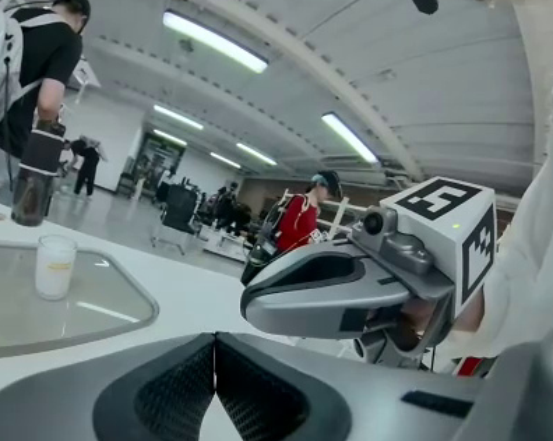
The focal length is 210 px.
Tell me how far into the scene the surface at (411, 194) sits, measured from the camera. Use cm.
Looks like 18.9 cm.
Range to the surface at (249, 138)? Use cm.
Close to 481.9 cm.
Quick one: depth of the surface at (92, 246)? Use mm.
Maybe 388 mm.
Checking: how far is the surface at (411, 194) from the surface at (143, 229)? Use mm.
I get 3864 mm.
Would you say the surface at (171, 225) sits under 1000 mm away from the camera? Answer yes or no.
no
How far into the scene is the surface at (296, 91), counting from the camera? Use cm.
About 293.6 cm from the camera.
